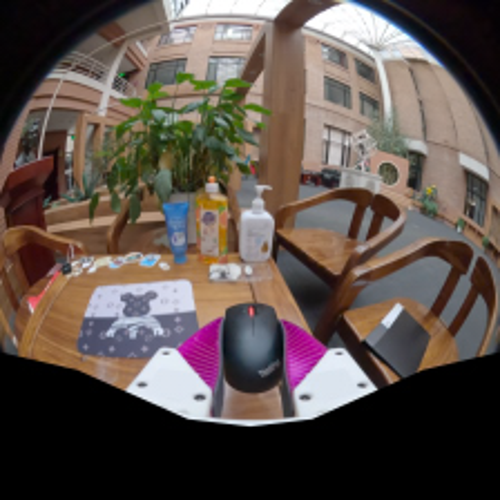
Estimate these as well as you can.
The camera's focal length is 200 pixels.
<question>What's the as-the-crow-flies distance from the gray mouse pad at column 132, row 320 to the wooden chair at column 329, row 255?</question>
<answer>about 92.0 cm</answer>
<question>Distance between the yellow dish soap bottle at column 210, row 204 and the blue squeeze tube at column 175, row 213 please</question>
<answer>about 9.5 cm</answer>
